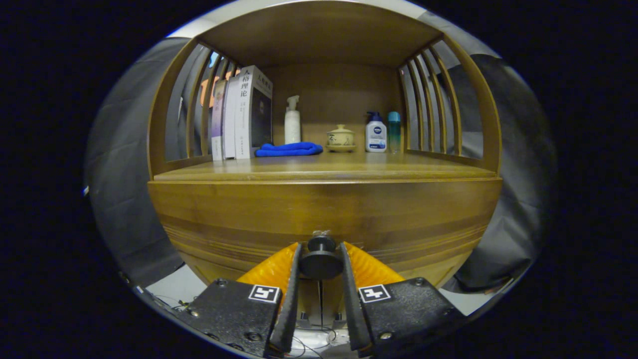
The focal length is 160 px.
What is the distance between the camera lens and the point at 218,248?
0.167m

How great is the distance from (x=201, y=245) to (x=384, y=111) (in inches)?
24.96

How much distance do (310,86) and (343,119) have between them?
0.601 ft

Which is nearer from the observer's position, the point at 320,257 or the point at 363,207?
the point at 320,257

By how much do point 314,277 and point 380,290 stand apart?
69 millimetres

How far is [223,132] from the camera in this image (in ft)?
1.039

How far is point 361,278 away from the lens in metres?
0.088

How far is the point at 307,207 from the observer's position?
15.6 centimetres

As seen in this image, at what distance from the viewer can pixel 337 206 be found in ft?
0.513

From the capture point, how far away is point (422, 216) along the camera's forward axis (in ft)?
0.531

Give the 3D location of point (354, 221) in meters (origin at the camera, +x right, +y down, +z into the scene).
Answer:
(0.032, 0.048, 0.160)

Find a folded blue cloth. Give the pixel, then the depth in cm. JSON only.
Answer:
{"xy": [289, 149], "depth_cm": 36.6}

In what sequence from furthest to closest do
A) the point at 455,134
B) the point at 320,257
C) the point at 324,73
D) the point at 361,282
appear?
the point at 324,73 → the point at 455,134 → the point at 320,257 → the point at 361,282

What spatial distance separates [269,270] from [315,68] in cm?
64.1

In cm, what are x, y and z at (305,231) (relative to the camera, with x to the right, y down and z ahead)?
(-1.9, 6.2, 16.2)

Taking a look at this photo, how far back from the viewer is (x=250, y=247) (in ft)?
0.542

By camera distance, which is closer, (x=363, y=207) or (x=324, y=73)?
(x=363, y=207)

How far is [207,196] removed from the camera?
0.153 meters
